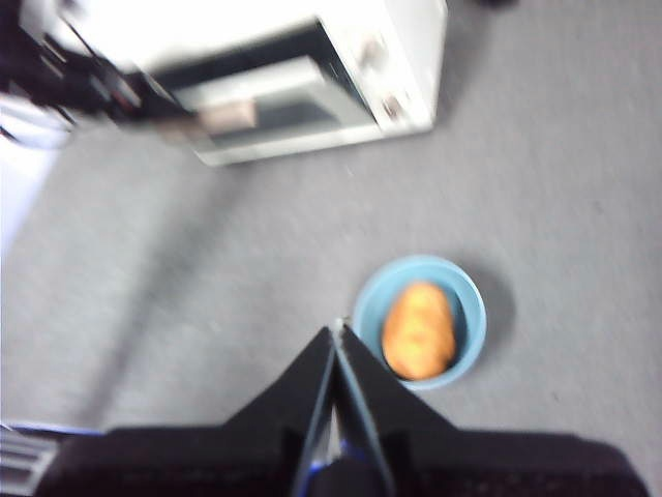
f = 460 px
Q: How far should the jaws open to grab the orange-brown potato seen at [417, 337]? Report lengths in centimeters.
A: Approximately 6.3 centimetres.
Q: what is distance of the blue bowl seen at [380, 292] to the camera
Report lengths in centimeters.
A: Approximately 46.5 centimetres.
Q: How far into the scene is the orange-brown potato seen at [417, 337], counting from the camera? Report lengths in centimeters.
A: Approximately 40.7 centimetres.
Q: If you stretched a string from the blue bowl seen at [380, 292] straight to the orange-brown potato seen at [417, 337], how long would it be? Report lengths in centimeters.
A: Approximately 7.2 centimetres.
